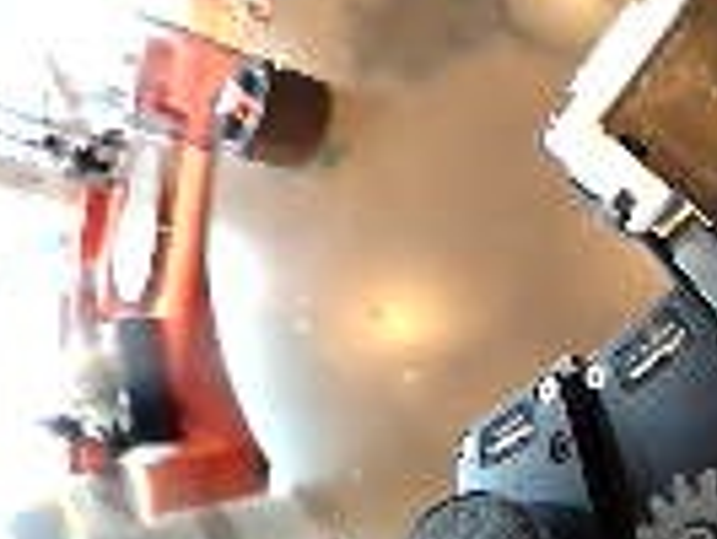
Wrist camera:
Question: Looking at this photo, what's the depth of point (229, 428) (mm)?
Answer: 1311

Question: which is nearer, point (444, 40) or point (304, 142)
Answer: point (444, 40)

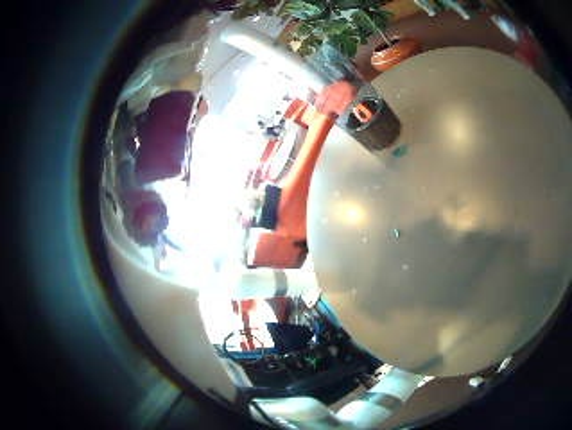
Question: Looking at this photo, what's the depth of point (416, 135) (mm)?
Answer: 149

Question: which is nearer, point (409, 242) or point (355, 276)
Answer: point (409, 242)

